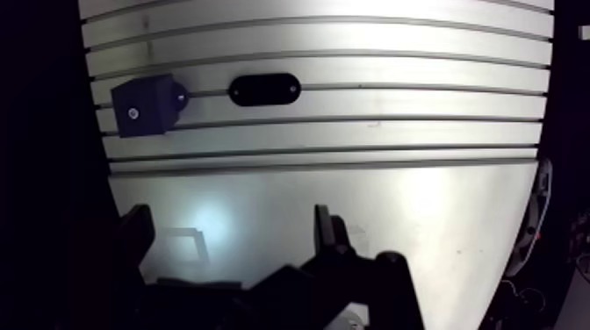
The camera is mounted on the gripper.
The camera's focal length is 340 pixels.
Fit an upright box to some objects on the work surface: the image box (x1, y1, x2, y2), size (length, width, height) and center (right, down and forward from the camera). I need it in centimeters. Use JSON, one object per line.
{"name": "purple plastic block", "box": [112, 75, 188, 138], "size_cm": [9.5, 7.9, 7.4], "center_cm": [-20.8, -9.2, 45.7]}

